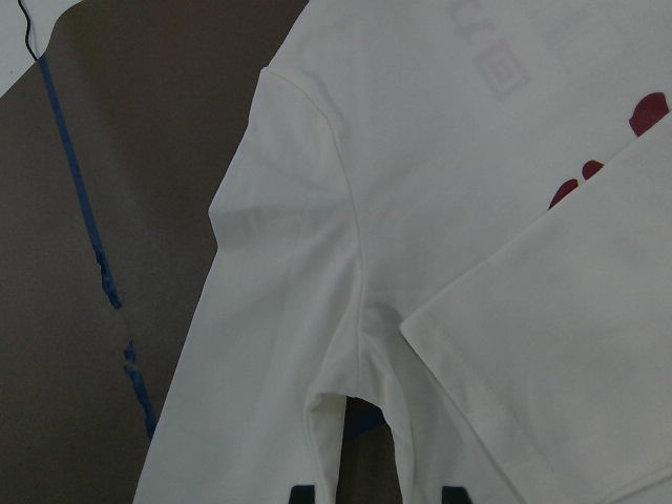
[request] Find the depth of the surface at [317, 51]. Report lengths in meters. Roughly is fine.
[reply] 0.31 meters.
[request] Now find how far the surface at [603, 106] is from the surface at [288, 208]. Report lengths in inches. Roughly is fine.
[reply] Approximately 7 inches.
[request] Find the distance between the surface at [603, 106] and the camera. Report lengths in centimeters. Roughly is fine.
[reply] The depth is 24 centimeters.
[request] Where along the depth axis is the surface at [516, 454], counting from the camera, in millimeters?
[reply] Close to 229 millimeters.
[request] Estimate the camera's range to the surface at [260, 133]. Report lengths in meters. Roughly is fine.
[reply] The surface at [260, 133] sits about 0.32 meters away.
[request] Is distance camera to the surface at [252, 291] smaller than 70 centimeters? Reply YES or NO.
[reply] YES
